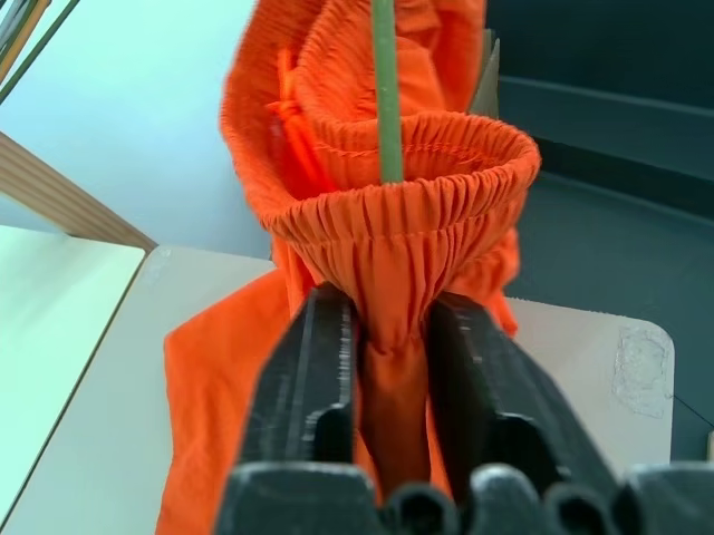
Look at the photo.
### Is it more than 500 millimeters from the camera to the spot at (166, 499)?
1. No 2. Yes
1

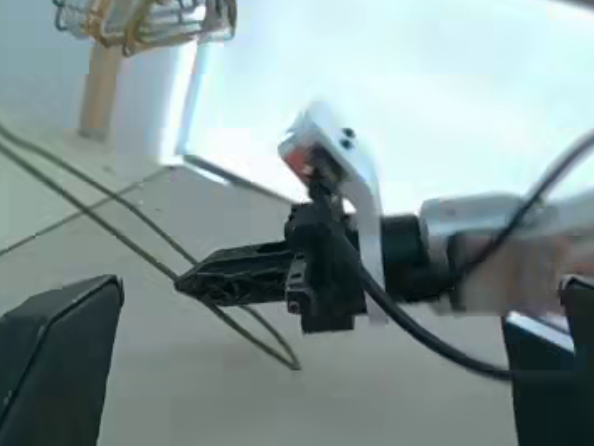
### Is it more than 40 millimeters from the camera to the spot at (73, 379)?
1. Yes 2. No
1

